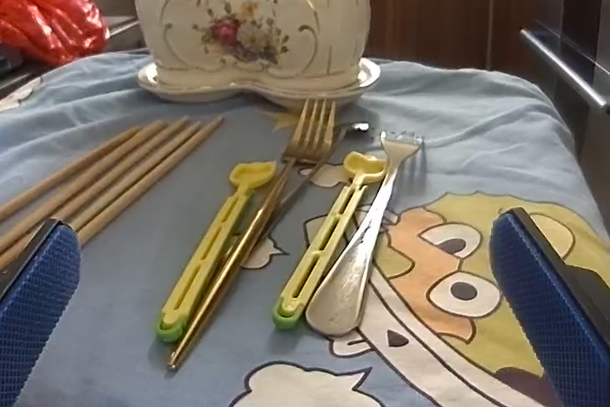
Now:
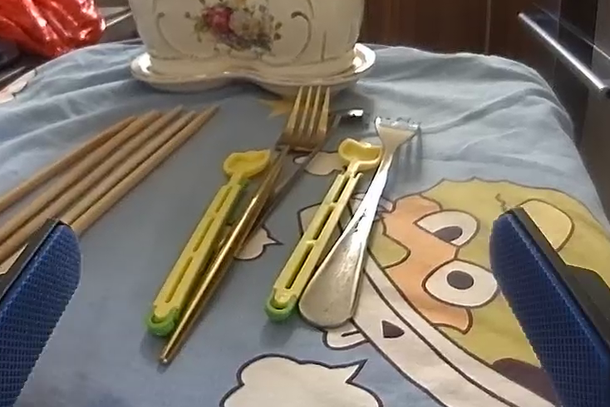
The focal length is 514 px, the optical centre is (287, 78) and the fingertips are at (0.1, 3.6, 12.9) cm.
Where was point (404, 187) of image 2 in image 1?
[408, 200]
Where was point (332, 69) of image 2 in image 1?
[338, 83]
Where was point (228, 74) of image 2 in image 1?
[235, 86]
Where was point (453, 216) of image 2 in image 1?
[456, 229]
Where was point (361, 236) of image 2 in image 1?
[366, 248]
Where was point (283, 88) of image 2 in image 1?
[289, 101]
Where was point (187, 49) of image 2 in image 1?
[193, 60]
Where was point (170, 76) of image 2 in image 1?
[176, 86]
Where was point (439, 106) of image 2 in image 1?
[442, 121]
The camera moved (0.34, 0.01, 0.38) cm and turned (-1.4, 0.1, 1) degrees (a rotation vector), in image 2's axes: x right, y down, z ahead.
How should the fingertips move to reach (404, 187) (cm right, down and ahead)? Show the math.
Match in image 1: (408, 200)
Lens distortion: small
Corrected for the turn = (408, 200) rotated by (1.4, -0.1, -1) degrees = (408, 185)
Disparity in x = 408 − 404 = 4 px, too small to triangulate
Depth ≈ 24.2 cm
Right of the camera ≈ 5.7 cm
Down from the camera ≈ 5.3 cm
Offset = (right, down, depth) − fingertips = (5.7, 5.3, 24.2) − (0.1, 3.6, 12.9) = (5.6, 1.7, 11.3) cm
Between the fingers? no
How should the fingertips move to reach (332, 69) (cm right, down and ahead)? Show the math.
Match in image 1: (338, 83)
Lens distortion: small
Corrected for the turn = (338, 83) rotated by (1.4, -0.1, -1) degrees = (337, 70)
Disparity in x = 337 − 332 = 5 px, too small to triangulate
Depth ≈ 34.8 cm
Right of the camera = (x − centre x) × depth ÷ focal length = (332 − 287) × 34.8 ÷ 514 = 3.0 cm
Down from the camera = (y − centre y) × depth ÷ focal length = (69 − 78) × 34.8 ÷ 514 = -0.6 cm
Offset = (right, down, depth) − fingertips = (3.0, -0.6, 34.8) − (0.1, 3.6, 12.9) = (2.9, -4.2, 21.9) cm
Between the fingers? no
